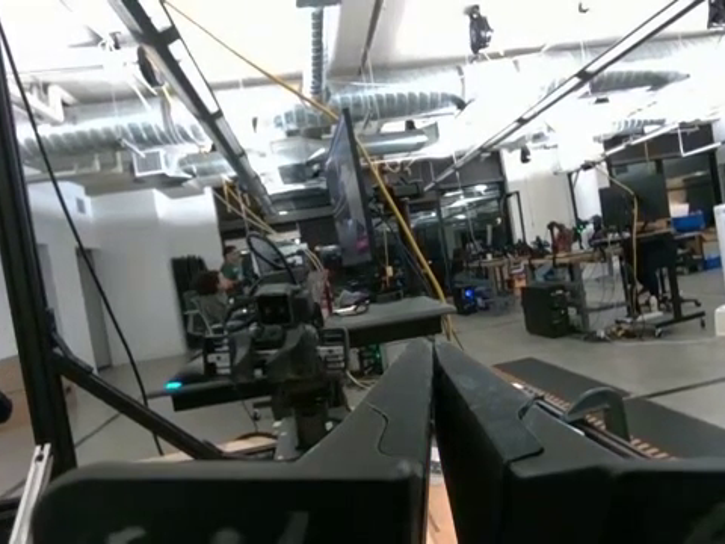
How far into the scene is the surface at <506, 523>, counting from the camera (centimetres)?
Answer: roughly 5.6cm
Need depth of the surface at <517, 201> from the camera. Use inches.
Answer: roughly 206.9in
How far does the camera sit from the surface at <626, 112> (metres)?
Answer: roughly 4.890m
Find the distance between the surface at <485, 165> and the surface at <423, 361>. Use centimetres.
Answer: roughly 552.5cm
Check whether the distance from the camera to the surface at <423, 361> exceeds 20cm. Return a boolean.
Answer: false
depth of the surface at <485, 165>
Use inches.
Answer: roughly 209.1in
